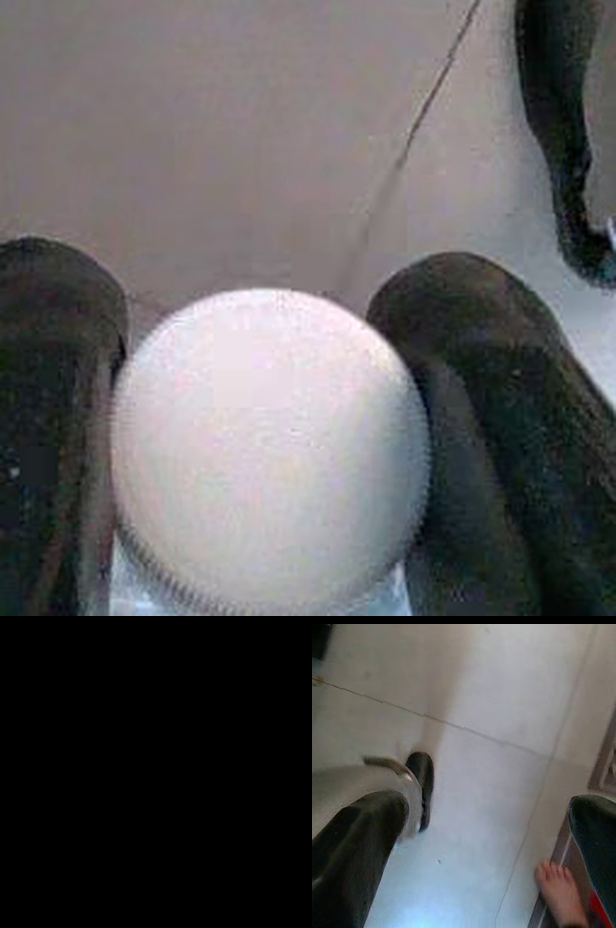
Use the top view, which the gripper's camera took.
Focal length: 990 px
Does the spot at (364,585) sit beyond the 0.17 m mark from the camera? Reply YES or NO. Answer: NO
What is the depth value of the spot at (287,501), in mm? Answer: About 83 mm
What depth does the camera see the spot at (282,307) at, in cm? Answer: About 8.8 cm
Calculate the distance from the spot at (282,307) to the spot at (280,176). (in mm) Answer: About 538 mm
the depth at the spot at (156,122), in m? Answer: About 0.615 m
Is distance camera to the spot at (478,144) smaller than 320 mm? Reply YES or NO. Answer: NO
